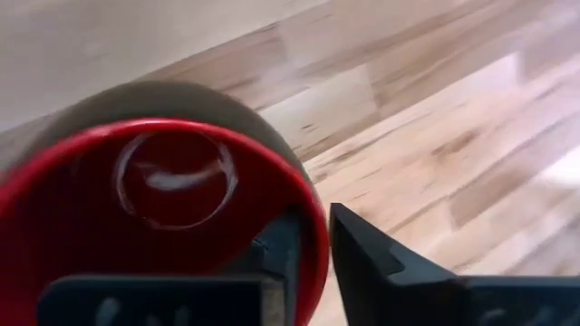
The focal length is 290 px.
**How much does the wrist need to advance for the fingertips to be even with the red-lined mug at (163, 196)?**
roughly 0.055 metres

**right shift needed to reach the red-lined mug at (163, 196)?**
no

